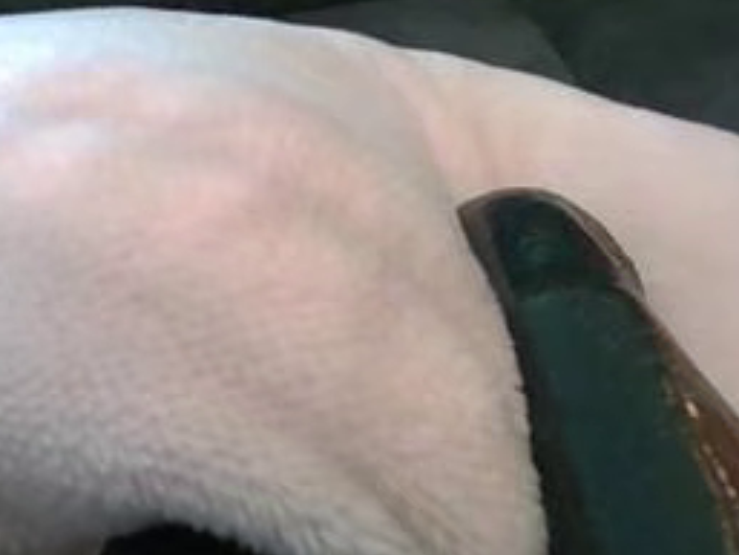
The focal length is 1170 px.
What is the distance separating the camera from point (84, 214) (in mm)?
59

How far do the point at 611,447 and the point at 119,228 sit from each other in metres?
0.03

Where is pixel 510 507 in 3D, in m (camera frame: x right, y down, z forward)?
(0.007, 0.011, 0.058)

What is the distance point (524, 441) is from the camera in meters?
0.06

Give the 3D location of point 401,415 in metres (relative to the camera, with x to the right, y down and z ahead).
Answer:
(0.001, 0.007, 0.057)

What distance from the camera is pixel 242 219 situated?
0.06m

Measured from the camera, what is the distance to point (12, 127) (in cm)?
6.4

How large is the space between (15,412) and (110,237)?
0.01m

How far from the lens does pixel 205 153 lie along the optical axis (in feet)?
0.21

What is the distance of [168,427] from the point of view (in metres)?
0.05

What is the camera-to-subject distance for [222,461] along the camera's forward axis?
5.4cm

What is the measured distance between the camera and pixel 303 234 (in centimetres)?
6.1

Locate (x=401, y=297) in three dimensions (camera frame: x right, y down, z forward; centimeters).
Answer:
(0.2, 0.1, 6.2)

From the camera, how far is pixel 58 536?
58 millimetres
